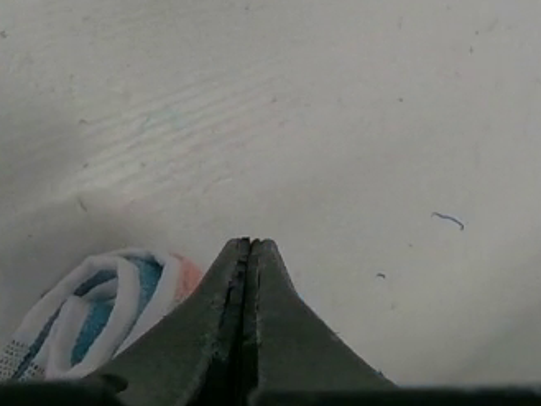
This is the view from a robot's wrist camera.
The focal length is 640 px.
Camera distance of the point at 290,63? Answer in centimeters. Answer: approximately 23.2 centimeters
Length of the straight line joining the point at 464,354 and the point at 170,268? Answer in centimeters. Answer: approximately 18.9 centimeters
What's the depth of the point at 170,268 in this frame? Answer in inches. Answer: approximately 7.9 inches
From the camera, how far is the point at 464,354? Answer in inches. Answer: approximately 12.9 inches
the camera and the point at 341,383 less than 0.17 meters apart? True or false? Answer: true
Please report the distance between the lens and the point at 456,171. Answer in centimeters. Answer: approximately 29.3 centimeters
